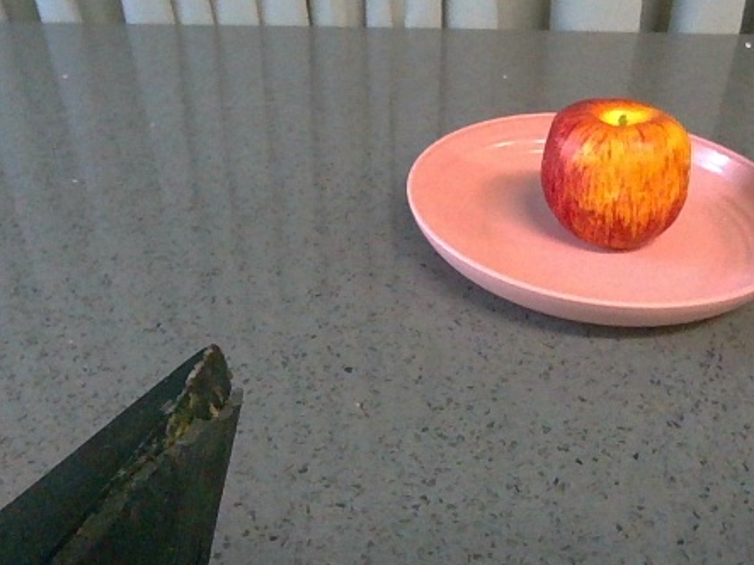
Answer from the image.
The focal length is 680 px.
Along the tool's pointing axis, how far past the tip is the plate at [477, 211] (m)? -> Still 0.240 meters.
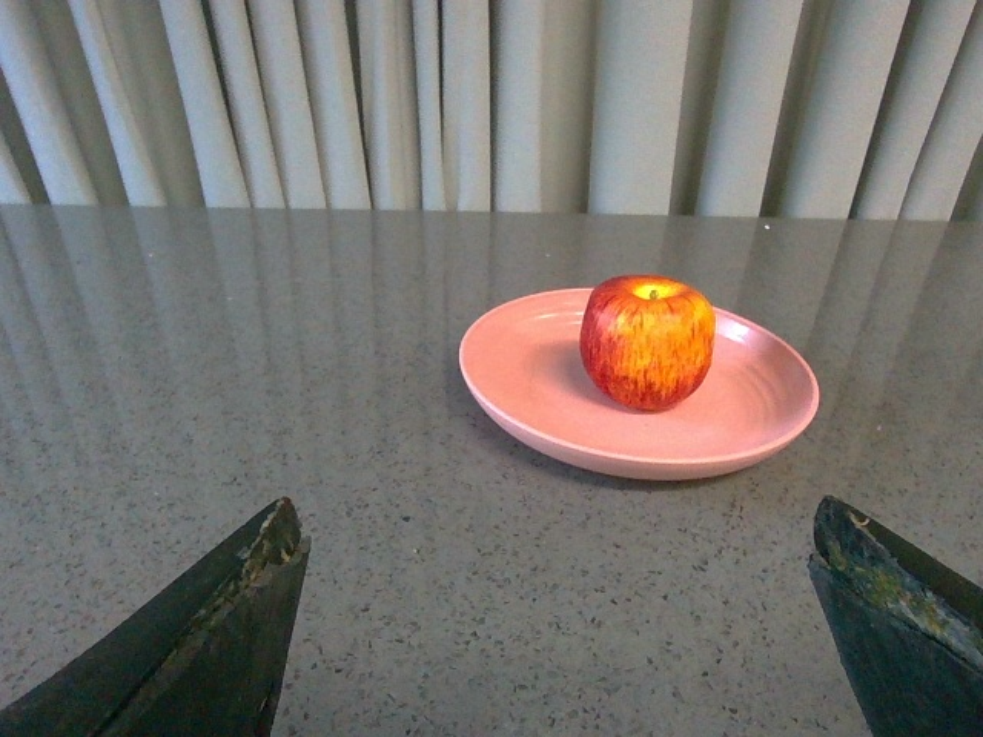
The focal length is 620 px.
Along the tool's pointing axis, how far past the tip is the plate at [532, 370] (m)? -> Still 0.248 meters.
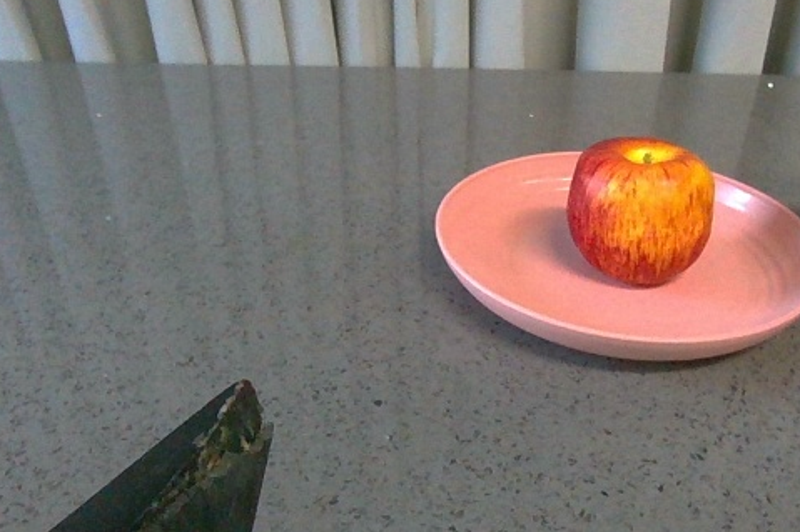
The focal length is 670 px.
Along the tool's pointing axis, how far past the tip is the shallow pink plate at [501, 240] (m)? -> Still 0.246 meters.
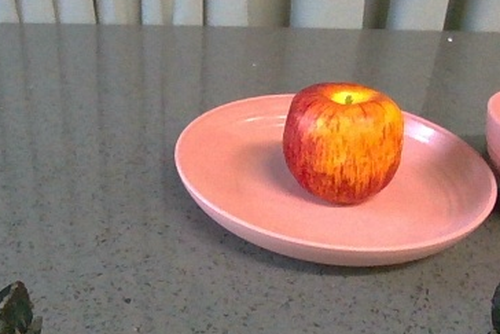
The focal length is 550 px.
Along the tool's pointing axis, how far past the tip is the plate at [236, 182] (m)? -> Still 0.231 meters.
